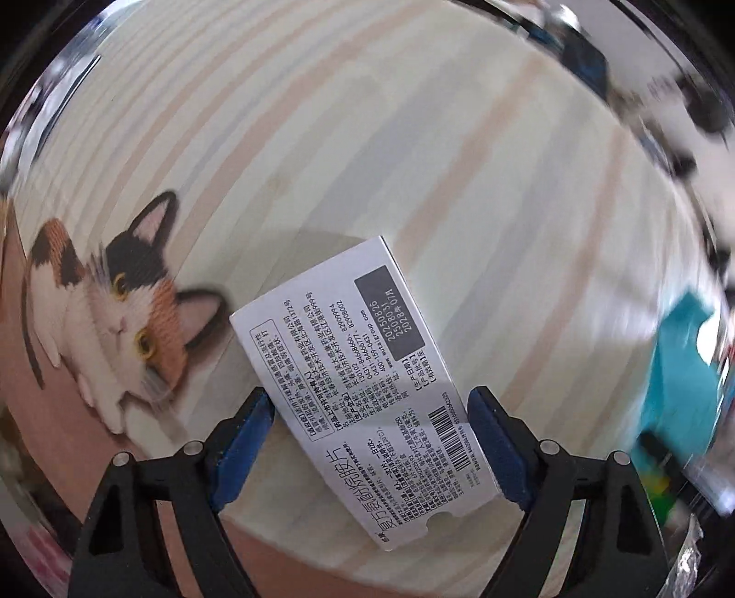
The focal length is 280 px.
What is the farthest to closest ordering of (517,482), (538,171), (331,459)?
(538,171) > (331,459) > (517,482)

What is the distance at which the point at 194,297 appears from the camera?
0.386 ft

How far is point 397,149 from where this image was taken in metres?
0.120

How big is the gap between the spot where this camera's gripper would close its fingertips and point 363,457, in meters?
0.036

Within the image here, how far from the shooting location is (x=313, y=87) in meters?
0.117

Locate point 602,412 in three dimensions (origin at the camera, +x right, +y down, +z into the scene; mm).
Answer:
(150, 65, 128)

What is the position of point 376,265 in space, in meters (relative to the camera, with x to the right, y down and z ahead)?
(0.002, -0.017, 0.102)

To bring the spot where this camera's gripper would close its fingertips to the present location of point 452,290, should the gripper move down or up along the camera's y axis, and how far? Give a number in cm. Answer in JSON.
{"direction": "up", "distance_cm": 4.4}

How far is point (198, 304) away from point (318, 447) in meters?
0.085

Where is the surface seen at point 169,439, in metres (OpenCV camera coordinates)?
(-0.112, 0.072, 0.118)

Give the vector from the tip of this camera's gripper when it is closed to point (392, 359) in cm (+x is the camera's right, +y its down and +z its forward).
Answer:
(0.8, -1.7, -2.7)

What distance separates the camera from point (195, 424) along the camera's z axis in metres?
0.118

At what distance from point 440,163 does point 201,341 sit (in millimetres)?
143

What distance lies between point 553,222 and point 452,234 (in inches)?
2.52

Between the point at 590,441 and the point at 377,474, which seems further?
the point at 590,441

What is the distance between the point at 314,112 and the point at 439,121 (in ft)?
0.213

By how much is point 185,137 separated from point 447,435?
0.672ft

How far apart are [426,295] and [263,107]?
131 millimetres

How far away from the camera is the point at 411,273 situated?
0.392 ft

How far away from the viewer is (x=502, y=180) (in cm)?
12.4

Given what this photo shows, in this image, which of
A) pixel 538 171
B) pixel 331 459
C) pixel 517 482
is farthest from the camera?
pixel 538 171

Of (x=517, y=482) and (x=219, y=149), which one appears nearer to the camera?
(x=517, y=482)

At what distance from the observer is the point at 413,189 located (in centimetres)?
12.0

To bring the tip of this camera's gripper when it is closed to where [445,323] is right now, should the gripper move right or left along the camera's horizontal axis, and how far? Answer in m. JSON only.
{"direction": "right", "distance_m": 0.033}

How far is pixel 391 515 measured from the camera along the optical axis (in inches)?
4.22

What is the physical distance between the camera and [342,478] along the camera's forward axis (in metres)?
0.104

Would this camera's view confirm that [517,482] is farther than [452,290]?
No
